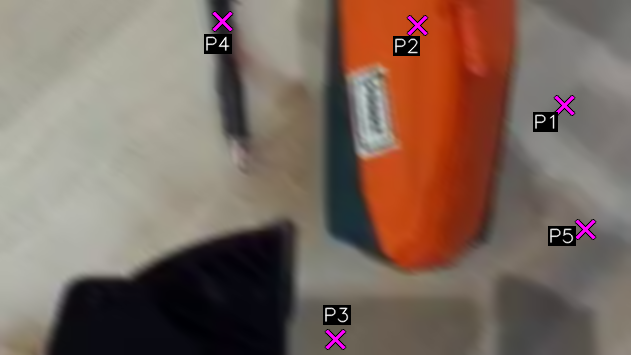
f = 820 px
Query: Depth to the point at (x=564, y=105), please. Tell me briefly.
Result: Estimated at 0.413 metres.
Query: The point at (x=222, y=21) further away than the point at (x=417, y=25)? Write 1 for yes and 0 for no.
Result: 1
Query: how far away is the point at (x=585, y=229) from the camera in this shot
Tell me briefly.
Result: Roughly 0.398 metres.
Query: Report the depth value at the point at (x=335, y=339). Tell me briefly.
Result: That's 0.375 metres.
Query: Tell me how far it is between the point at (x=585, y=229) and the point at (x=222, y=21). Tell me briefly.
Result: Roughly 0.202 metres.
